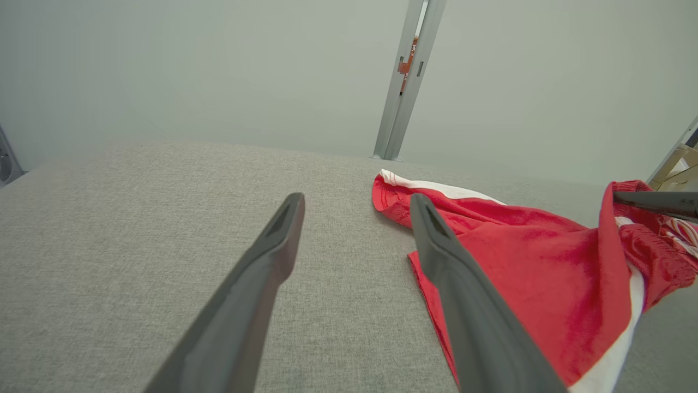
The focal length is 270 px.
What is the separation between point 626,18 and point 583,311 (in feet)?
2.695

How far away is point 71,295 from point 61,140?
762 mm

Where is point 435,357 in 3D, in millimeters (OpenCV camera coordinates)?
(60, 116, 180)

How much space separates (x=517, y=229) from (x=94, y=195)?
435 mm

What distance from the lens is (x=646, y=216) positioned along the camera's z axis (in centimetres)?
27.2

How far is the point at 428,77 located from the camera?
66.0 cm

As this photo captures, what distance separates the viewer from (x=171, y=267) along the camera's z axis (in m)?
0.200

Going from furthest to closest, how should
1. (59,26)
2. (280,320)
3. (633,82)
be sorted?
(633,82) → (59,26) → (280,320)

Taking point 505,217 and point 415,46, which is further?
point 415,46

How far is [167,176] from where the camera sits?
297 mm

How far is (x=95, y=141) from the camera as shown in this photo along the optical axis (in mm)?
664

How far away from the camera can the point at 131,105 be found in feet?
2.063

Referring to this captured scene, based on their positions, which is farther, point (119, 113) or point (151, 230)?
point (119, 113)

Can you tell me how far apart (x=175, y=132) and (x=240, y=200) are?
0.537m

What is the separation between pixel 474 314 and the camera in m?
0.061

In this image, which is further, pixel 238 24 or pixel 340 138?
pixel 340 138

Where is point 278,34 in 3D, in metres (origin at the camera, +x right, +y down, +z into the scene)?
(-0.154, -0.340, 0.581)

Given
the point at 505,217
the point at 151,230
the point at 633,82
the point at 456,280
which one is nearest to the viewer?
the point at 456,280

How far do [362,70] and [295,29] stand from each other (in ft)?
0.576

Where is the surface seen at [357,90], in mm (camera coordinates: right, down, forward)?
(25, -245, 662)

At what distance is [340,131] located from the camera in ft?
2.347

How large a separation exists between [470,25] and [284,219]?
711 mm

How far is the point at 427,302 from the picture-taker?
8.24 inches
